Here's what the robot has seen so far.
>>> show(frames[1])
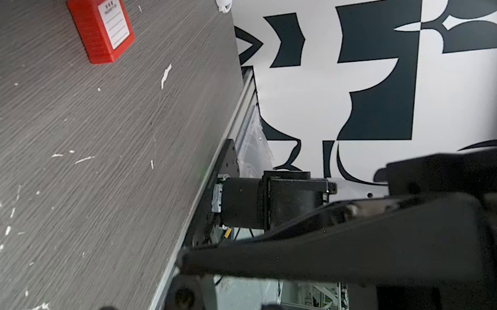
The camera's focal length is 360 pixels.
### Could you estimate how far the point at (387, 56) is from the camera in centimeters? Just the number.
66.5

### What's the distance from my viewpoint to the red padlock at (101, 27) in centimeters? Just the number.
22.4

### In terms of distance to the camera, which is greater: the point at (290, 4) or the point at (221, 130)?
point at (290, 4)

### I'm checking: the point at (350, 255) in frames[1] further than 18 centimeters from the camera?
no

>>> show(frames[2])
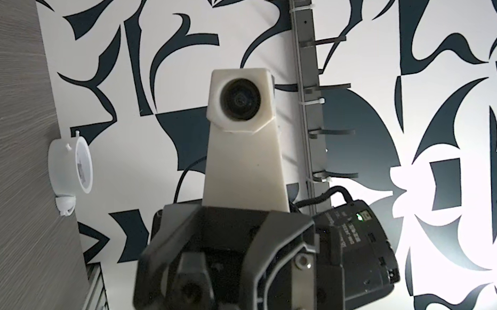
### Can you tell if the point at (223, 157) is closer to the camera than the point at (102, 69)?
yes

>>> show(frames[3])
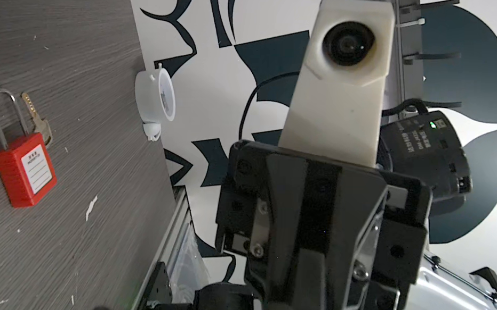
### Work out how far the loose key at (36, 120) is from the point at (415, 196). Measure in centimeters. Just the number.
29.5

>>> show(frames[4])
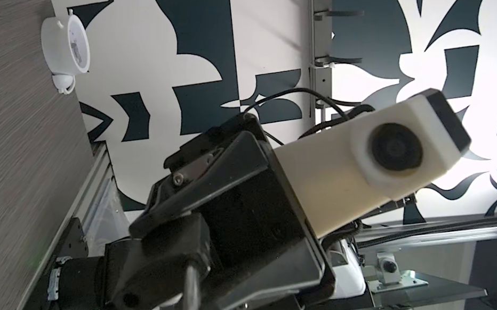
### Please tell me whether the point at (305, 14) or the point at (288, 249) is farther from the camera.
point at (305, 14)

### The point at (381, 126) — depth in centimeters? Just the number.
16.2

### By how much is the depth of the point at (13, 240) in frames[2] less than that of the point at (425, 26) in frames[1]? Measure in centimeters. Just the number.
26.4

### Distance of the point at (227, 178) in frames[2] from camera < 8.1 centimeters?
no

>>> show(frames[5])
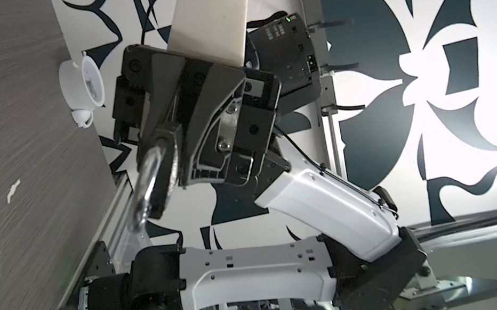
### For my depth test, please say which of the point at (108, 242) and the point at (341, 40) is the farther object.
point at (341, 40)

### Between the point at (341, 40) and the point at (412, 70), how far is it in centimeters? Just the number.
14.9

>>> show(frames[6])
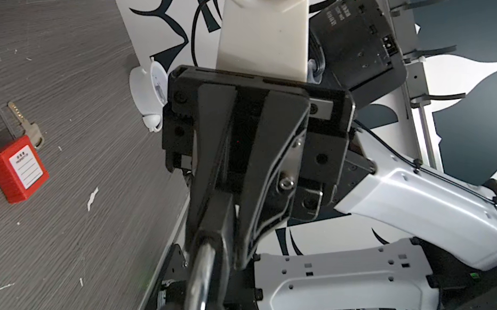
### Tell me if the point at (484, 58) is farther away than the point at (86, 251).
yes

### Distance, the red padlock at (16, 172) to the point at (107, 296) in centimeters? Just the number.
19.0

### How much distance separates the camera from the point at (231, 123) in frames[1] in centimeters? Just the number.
59.3

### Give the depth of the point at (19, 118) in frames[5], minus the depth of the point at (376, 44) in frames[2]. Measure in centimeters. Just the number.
-28.8

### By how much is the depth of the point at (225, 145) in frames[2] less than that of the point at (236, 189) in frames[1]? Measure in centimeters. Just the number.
27.5

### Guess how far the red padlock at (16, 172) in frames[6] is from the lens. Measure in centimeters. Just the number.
28.5

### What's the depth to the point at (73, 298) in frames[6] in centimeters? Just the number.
35.3

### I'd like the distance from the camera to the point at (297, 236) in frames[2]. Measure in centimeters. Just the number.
18.3

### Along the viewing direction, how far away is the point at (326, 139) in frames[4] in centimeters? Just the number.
18.3

